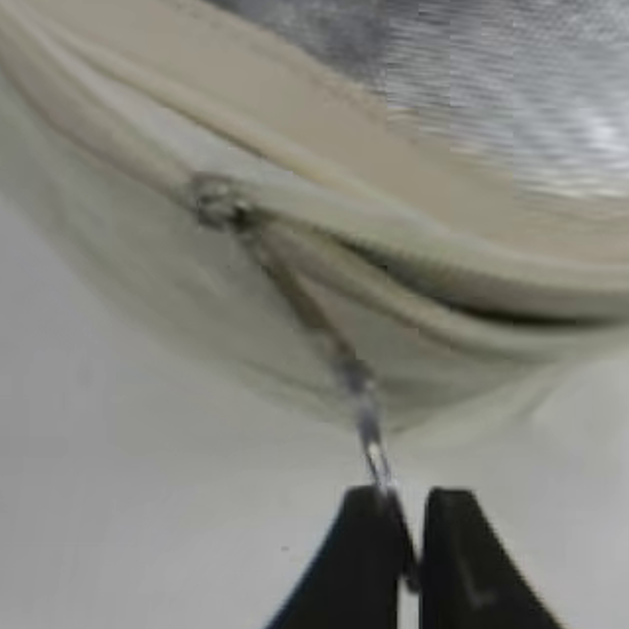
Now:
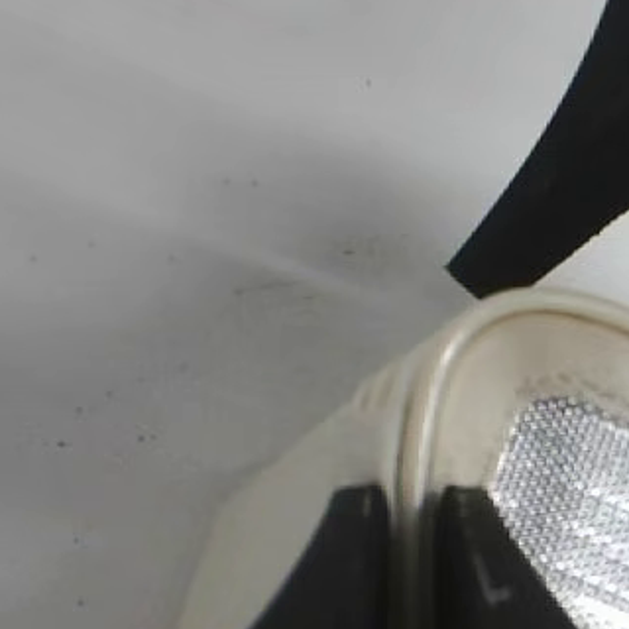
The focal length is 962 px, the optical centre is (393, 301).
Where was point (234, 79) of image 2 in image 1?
out of view
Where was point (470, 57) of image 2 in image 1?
out of view
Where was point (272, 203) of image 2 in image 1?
out of view
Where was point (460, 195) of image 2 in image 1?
out of view
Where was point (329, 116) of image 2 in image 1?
out of view
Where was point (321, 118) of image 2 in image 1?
out of view
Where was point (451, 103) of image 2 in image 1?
out of view
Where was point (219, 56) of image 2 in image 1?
out of view
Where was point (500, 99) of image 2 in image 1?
out of view
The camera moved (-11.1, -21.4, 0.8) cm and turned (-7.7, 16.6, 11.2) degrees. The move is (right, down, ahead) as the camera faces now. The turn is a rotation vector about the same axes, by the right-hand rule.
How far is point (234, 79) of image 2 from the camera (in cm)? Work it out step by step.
In image 1: out of view, so can't triangulate
Depth ≈ 24.6 cm
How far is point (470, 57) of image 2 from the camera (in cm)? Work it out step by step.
In image 1: out of view, so can't triangulate
Depth ≈ 26.4 cm
